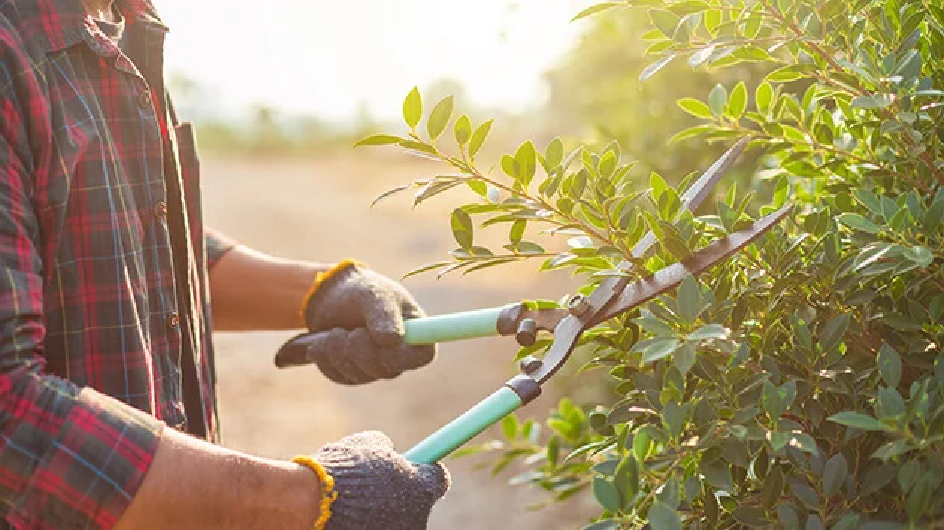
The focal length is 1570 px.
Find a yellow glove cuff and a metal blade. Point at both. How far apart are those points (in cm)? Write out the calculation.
Yellow glove cuff: at (321, 281), depth: about 167.7 cm
Metal blade: at (650, 291), depth: about 127.9 cm
Offset in the image plane: about 30.5 cm
Depth offset = 167.7 - 127.9 = 39.8 cm
Straight-line distance = sqrt(offset in the image plane^2 + depth offset^2) = sqrt(30.5^2 + 39.8^2) = 50.1 cm
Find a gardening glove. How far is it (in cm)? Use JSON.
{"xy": [356, 327], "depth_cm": 164.8}
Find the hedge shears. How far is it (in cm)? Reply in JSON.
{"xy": [568, 318], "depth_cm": 137.6}
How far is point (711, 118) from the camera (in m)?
1.405
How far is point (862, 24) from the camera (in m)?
1.277
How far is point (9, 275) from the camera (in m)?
1.197
